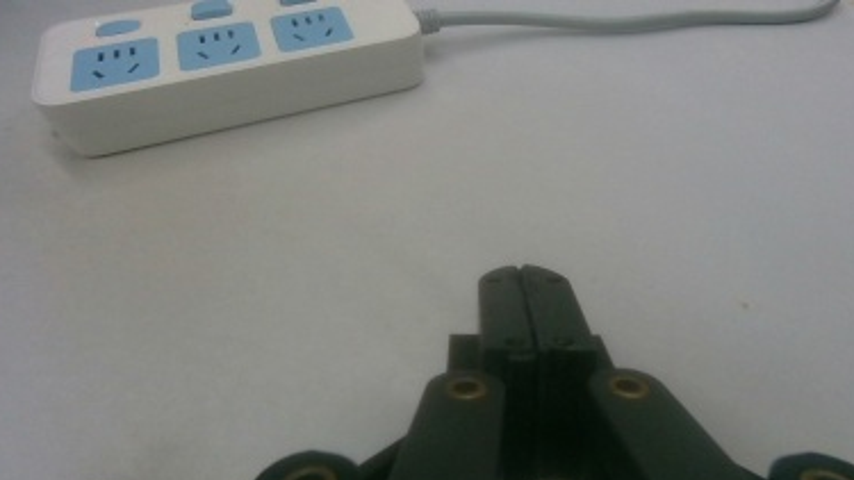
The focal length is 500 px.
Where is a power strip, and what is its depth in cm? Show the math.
Pixel: (169, 73)
Edges: (32, 97), (419, 32)
Apparent size = √((419 − 32)² + (97 − 32)²) = 392 px
Actual size ≈ 16.2 cm
Depth = focal length × actual size / apparent size = 500 × 16.2 / 392 = 20.7 cm
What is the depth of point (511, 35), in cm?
28.7
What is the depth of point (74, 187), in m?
0.209
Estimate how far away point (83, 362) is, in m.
0.163
